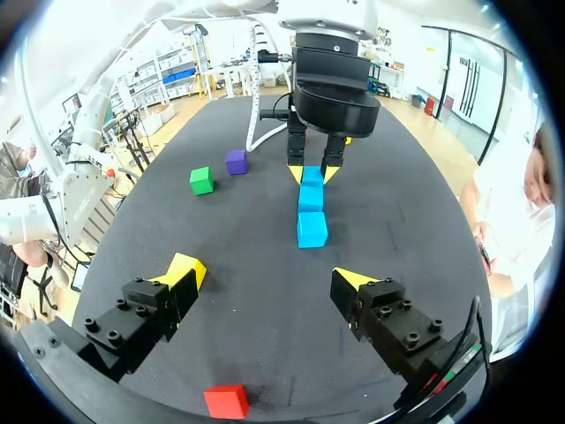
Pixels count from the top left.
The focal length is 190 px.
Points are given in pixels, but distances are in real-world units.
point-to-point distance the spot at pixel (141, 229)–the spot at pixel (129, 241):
0.030 m.
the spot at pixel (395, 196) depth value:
0.254 m.
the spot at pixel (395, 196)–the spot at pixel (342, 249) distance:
0.142 m.
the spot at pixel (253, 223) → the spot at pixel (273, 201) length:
0.044 m.
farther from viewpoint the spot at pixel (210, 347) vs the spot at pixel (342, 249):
The spot at pixel (342, 249).
